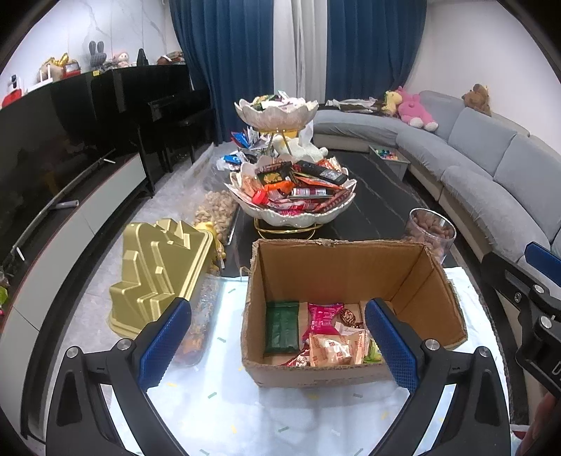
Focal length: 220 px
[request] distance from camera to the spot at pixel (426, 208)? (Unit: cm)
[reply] 126.3 cm.
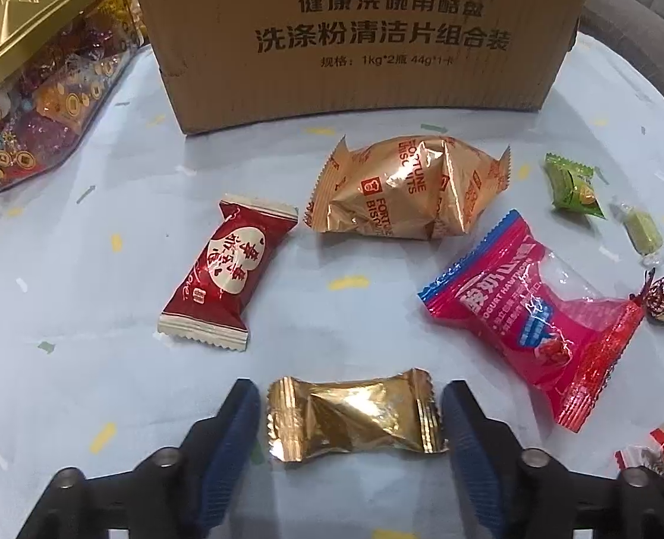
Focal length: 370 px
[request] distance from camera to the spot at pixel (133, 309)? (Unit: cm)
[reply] 13.8 cm.
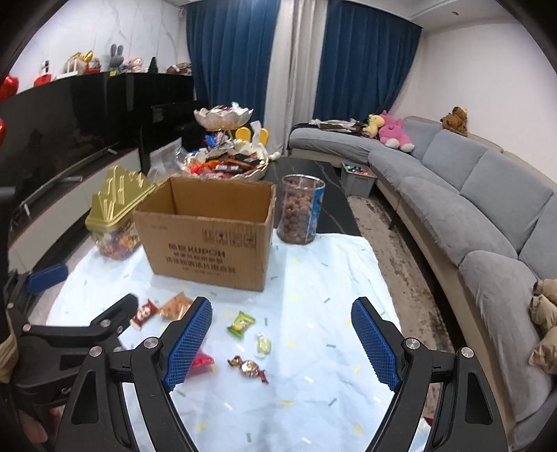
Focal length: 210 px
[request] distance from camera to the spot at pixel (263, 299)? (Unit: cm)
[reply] 36.6 cm.
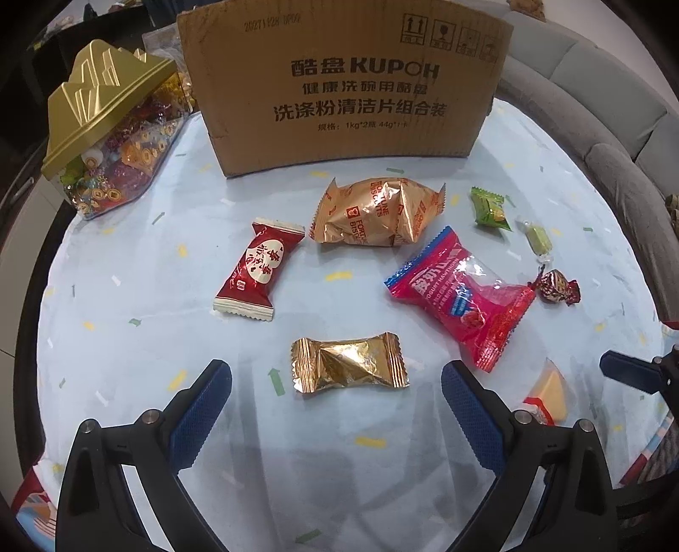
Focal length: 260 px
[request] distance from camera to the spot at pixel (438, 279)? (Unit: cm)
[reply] 12.6 cm.
